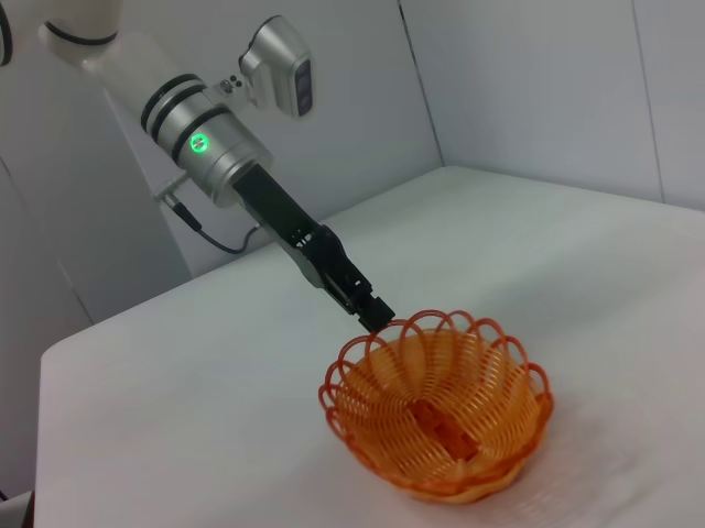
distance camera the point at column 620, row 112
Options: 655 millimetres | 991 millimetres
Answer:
655 millimetres
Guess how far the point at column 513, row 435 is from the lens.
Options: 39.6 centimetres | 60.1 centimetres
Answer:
39.6 centimetres
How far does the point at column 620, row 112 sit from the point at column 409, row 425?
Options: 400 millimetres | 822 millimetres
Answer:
400 millimetres
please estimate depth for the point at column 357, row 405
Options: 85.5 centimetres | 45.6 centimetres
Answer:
45.6 centimetres
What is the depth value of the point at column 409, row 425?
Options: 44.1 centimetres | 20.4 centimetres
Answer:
44.1 centimetres
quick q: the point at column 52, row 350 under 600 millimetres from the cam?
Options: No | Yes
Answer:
No
